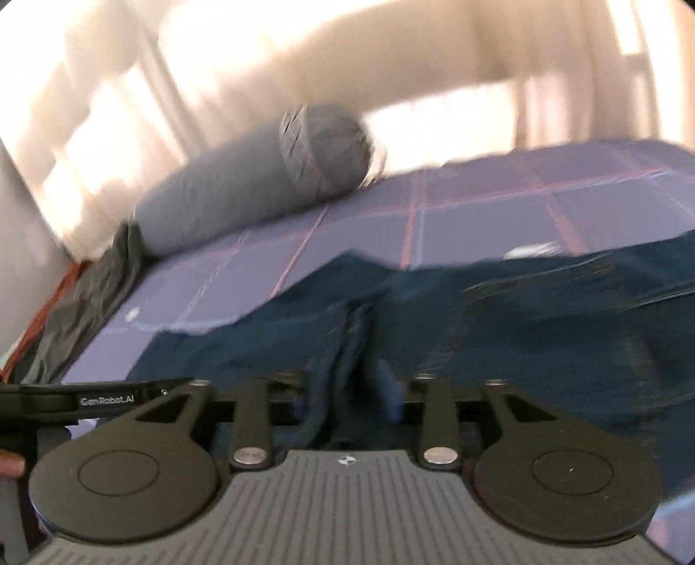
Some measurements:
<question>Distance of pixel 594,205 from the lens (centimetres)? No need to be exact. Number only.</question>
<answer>28</answer>
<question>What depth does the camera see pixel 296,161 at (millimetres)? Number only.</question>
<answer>438</answer>
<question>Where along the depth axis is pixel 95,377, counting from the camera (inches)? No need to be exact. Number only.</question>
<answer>16</answer>
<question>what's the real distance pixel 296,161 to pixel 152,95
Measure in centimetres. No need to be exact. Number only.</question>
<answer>43</answer>
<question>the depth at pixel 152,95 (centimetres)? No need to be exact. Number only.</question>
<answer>51</answer>
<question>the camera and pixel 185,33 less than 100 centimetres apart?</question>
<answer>Yes</answer>
